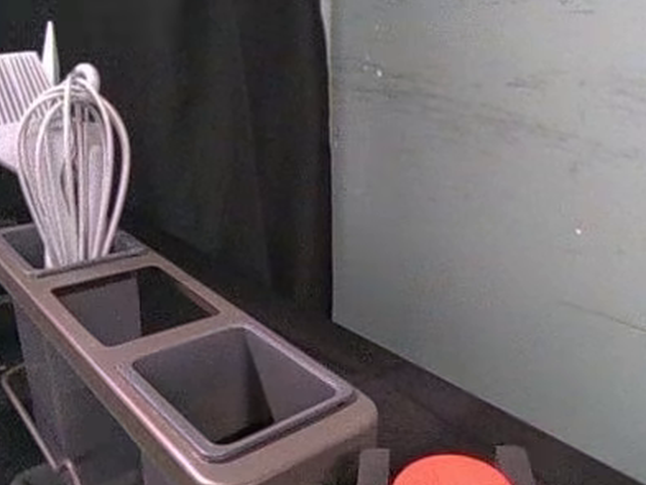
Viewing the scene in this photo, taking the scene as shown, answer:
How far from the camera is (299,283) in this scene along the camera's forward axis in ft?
3.379

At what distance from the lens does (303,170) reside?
3.153ft

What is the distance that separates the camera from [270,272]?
1.039 meters

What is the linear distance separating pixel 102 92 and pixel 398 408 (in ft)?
2.035

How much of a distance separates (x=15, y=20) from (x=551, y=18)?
62.3 centimetres

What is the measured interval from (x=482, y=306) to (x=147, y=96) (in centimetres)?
53.2

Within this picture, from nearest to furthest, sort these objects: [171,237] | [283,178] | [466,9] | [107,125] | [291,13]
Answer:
[107,125] < [466,9] < [171,237] < [291,13] < [283,178]

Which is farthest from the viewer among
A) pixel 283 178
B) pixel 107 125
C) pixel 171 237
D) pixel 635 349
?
pixel 283 178

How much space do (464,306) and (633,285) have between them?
248mm

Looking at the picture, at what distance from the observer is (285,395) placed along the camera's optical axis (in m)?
0.232

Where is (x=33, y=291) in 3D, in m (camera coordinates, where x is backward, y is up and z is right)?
(-0.275, -0.020, -0.116)

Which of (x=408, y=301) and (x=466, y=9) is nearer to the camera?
(x=466, y=9)

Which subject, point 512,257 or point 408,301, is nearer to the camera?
point 512,257

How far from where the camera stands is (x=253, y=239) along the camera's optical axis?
1.023 m

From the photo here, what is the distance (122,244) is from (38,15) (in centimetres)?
61.3

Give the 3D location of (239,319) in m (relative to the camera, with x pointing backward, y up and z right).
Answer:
(-0.252, -0.029, -0.031)

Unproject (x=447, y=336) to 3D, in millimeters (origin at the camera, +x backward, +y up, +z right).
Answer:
(-909, -133, 178)

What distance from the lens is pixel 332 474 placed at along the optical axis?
18.9 cm

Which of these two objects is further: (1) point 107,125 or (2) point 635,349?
(2) point 635,349

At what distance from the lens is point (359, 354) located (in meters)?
0.531

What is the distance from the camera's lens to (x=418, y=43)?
0.819 m

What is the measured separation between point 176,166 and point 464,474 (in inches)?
33.91

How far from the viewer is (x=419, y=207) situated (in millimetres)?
887
